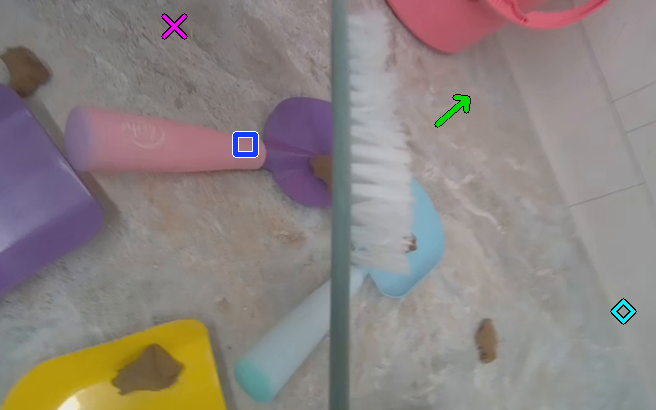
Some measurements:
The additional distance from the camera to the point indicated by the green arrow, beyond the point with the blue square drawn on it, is 21.0 cm.
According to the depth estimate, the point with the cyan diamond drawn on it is 54.6 cm from the camera.
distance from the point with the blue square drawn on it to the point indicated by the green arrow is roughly 29.7 cm
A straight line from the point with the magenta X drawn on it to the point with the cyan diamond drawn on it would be 61.6 cm long.
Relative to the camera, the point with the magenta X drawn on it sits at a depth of 26.1 cm.
